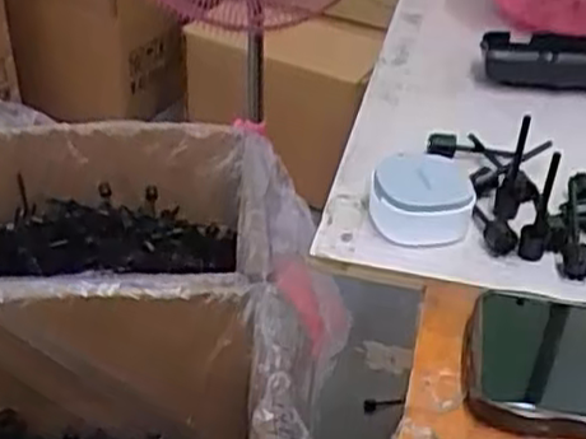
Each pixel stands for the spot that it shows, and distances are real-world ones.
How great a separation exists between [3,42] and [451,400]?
169.5 centimetres

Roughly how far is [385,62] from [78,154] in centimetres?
57.2

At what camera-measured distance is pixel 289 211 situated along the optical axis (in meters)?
1.151

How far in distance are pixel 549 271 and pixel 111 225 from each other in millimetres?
698

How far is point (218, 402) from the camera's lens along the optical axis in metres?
0.863

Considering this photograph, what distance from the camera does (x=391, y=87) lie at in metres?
0.621

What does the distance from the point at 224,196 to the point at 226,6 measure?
0.807 feet

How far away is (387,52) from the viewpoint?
63.7cm

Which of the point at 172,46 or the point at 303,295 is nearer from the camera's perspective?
the point at 303,295

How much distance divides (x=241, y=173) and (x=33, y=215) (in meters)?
0.283

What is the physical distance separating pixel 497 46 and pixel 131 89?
4.734 ft

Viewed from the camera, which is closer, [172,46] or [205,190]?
[205,190]

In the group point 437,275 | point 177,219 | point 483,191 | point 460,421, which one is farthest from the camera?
point 177,219

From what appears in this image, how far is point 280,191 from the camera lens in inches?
44.62

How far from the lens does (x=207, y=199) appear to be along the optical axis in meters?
1.140

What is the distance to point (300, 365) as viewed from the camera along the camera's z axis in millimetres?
850

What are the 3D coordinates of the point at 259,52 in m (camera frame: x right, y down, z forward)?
(-0.046, -0.225, 1.147)

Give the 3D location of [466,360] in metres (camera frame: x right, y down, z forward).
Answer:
(0.077, 0.063, 0.379)

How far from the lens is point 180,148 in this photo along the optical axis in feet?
3.663

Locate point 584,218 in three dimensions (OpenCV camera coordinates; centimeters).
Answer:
(16.1, -0.1, 47.6)

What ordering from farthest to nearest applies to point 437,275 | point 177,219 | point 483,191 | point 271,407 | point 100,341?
point 177,219 > point 100,341 > point 271,407 > point 483,191 > point 437,275

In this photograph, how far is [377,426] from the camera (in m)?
1.272
